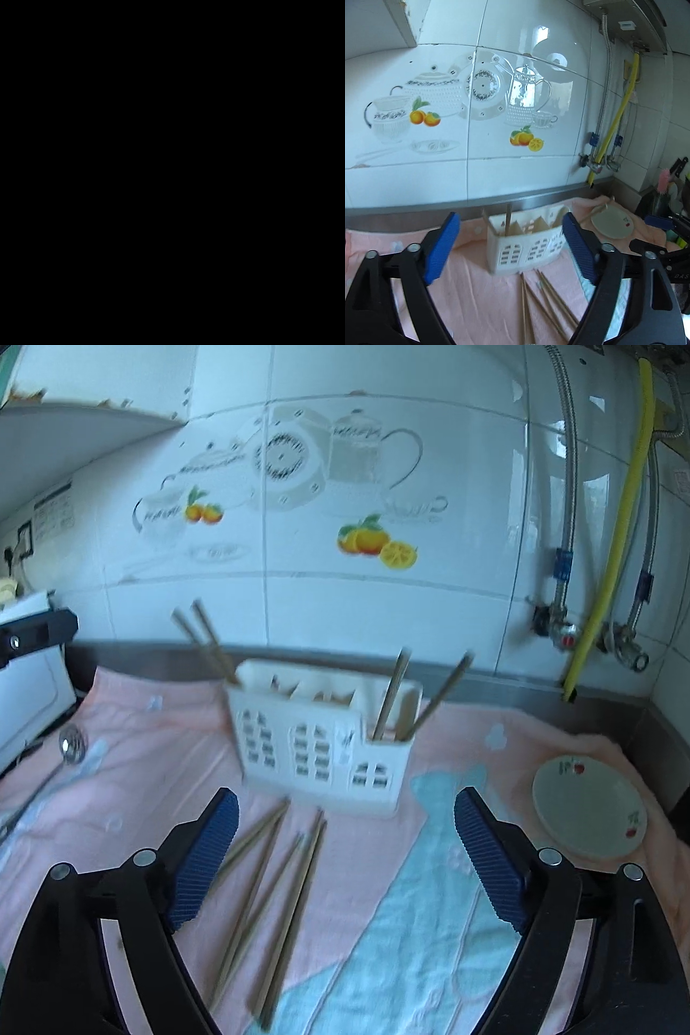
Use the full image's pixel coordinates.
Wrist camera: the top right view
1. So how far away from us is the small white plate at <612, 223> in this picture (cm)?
52.7 cm
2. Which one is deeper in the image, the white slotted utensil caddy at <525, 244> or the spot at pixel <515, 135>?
the spot at pixel <515, 135>
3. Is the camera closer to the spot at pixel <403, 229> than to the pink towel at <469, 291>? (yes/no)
no
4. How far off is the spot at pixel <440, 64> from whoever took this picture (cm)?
23.8 cm
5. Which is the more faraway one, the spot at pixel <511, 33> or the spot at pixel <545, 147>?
the spot at pixel <545, 147>
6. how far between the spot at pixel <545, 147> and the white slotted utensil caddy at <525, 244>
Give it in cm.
25.7 cm
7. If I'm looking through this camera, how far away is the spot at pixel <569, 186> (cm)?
54.0 cm
